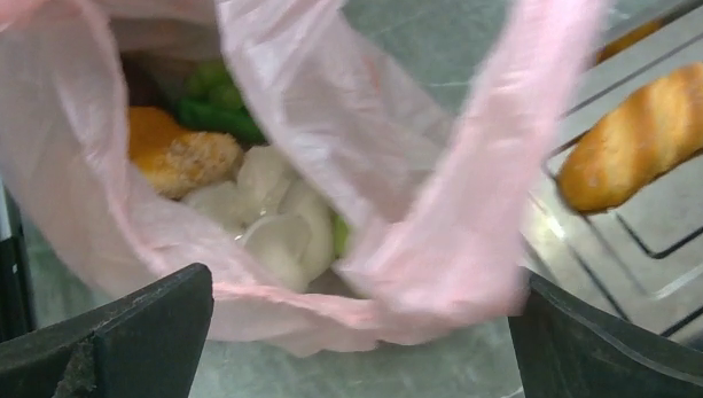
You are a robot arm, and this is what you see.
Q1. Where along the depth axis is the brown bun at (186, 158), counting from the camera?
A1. About 305 mm

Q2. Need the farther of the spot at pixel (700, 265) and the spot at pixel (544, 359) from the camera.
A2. The spot at pixel (700, 265)

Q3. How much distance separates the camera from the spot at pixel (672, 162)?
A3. About 351 mm

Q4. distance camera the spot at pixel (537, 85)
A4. About 91 mm

